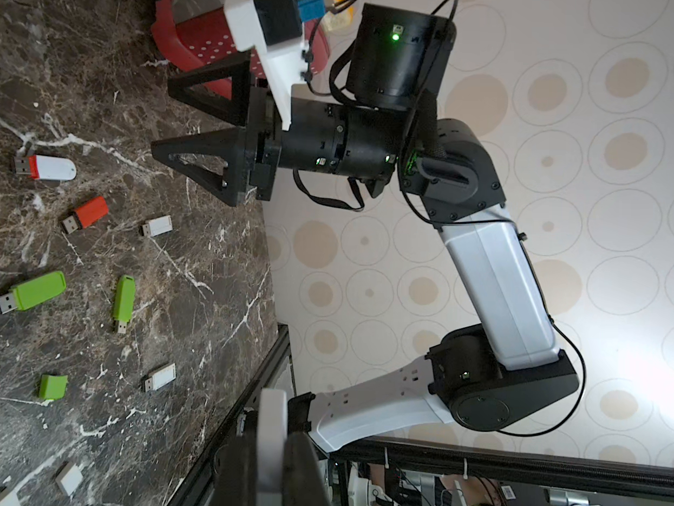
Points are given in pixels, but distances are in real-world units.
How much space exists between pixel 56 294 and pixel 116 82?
224 mm

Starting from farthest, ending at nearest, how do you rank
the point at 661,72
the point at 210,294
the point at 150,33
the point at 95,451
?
the point at 661,72
the point at 210,294
the point at 150,33
the point at 95,451

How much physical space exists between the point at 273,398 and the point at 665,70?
34.19 inches

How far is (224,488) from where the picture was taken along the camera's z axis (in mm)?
71

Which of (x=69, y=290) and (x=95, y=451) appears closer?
(x=69, y=290)

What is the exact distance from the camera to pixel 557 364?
41.6 centimetres

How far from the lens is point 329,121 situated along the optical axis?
303mm

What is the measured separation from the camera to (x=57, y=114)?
10.93 inches

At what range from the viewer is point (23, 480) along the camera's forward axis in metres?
0.234

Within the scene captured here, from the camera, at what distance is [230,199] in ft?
0.964

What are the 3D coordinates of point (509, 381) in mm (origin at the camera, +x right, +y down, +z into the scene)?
(173, 125, 423)

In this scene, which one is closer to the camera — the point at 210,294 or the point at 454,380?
the point at 454,380

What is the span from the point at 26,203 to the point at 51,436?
0.178 meters

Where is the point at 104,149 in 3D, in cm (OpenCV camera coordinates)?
(-23.6, -9.9, 33.1)

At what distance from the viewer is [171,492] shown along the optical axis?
411 mm

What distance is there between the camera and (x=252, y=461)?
82mm

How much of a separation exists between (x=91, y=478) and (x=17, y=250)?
0.666 feet

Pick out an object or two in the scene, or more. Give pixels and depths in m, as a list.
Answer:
- white drive [50,167]: 0.262 m
- cover [269,452]: 0.086 m
